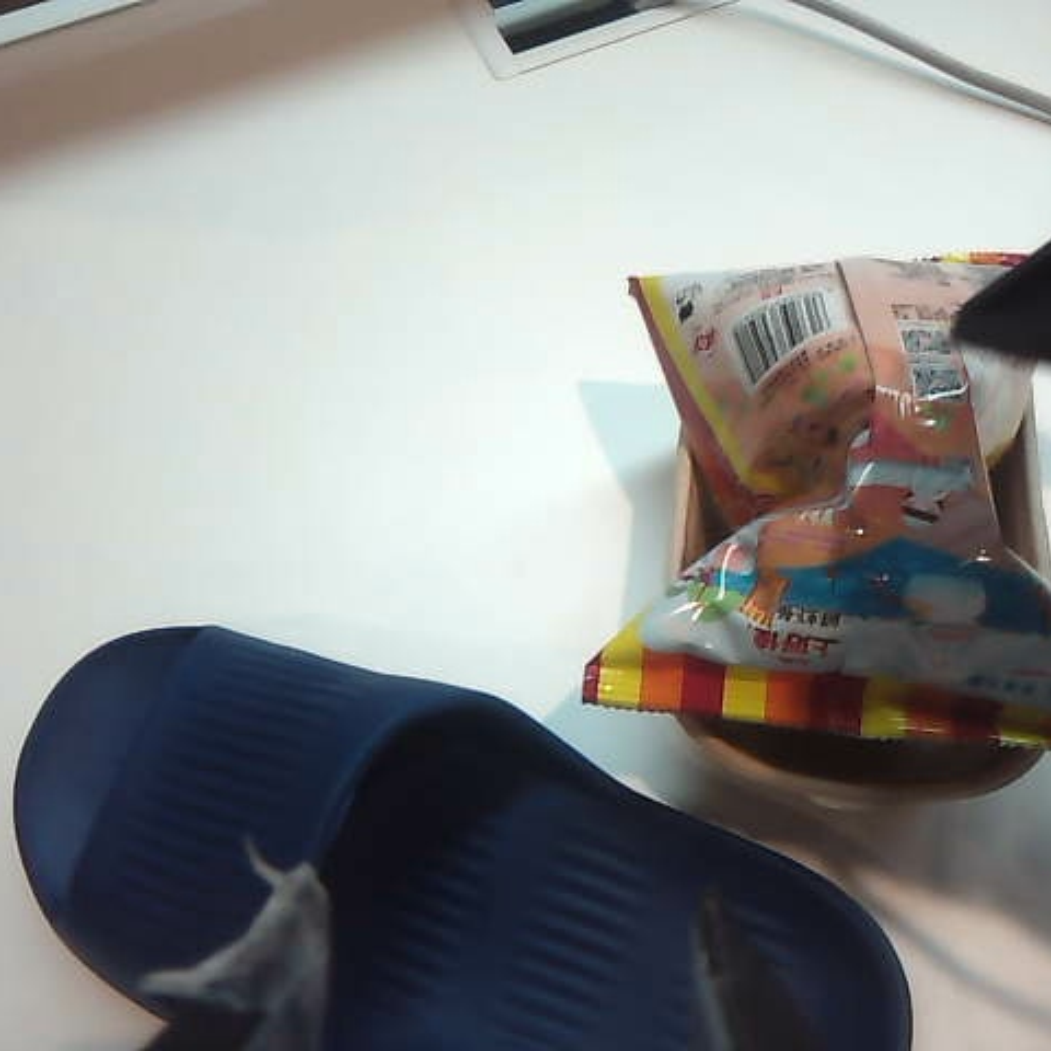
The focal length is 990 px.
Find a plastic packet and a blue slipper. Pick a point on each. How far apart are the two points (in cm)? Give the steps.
Plastic packet: at (868, 607), depth ~ 23.9 cm
Blue slipper: at (517, 898), depth ~ 28.7 cm
Offset across the image ~ 12.4 cm
Depth offset = 28.7 - 23.9 = 4.8 cm
Straight-line distance = sqrt(offset across the image**2 + depth offset**2) = sqrt(12.4**2 + 4.8**2) = 13.3 cm
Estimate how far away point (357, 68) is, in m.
0.515
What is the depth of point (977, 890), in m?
0.301
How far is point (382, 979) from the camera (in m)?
0.278
